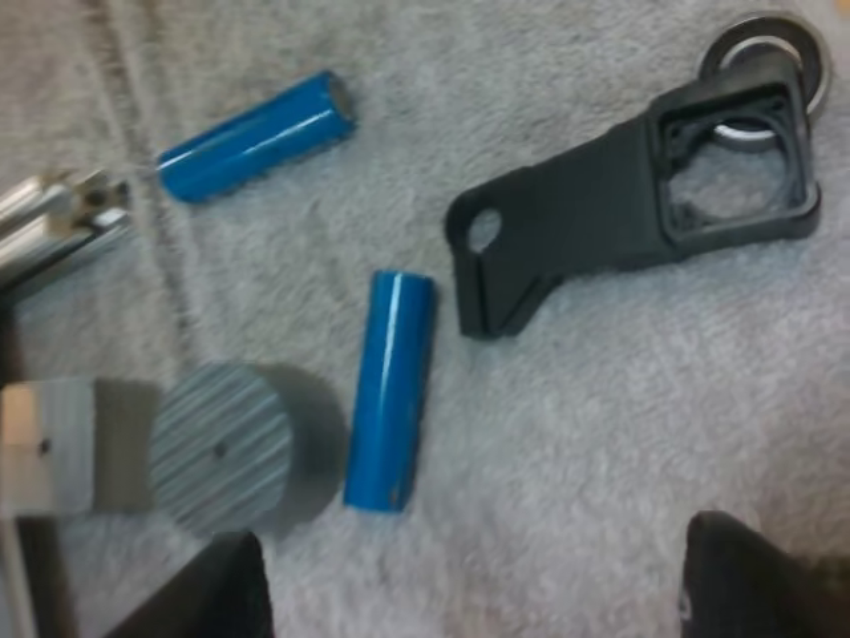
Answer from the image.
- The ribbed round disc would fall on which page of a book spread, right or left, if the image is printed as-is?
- left
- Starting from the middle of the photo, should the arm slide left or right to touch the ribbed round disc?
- left
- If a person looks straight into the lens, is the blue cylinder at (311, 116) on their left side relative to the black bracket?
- no
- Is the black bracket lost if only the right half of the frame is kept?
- no
